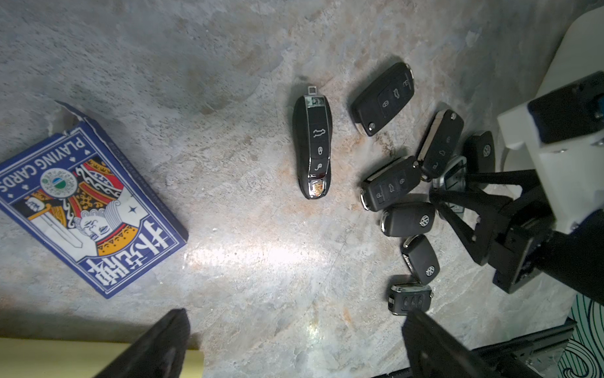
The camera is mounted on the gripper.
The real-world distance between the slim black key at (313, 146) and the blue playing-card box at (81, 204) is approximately 14.8 centimeters.
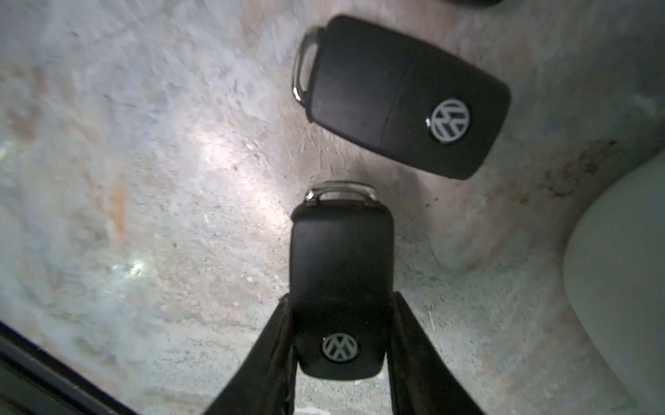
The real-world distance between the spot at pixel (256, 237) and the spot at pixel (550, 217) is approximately 12.5 centimeters.
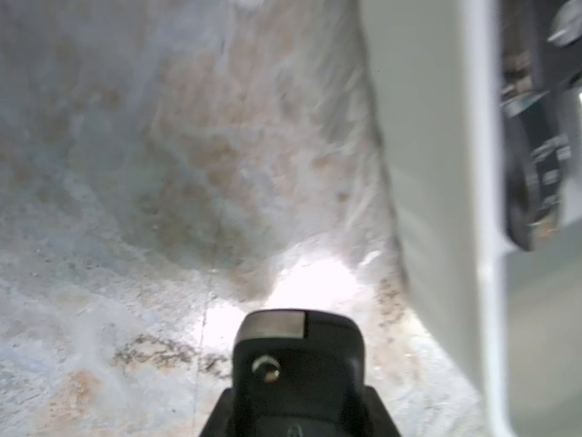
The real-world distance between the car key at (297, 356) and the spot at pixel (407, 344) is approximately 11.0 centimeters.
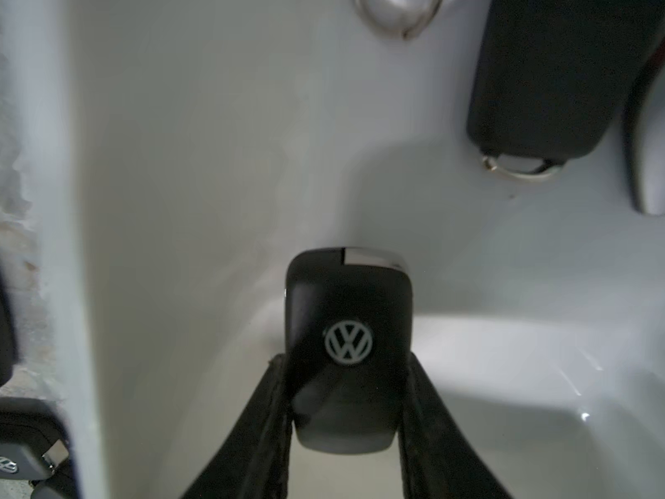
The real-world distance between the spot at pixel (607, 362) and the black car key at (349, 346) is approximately 10.4 centimeters.
